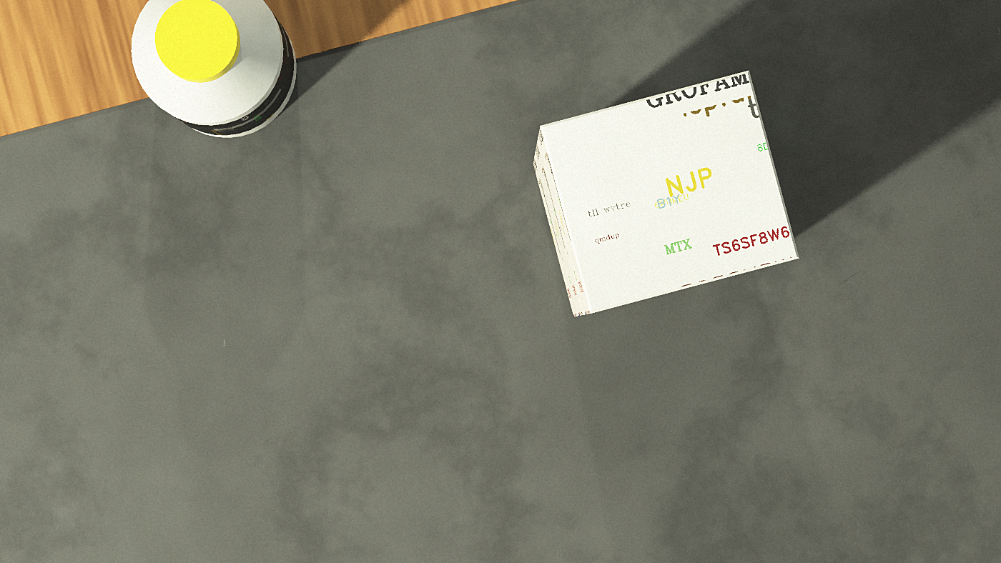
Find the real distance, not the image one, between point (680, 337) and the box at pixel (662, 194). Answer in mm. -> 220 mm
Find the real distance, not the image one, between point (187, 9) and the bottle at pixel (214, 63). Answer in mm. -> 22 mm
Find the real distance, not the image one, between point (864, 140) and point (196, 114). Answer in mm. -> 276 mm
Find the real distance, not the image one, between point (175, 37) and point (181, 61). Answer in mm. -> 9 mm
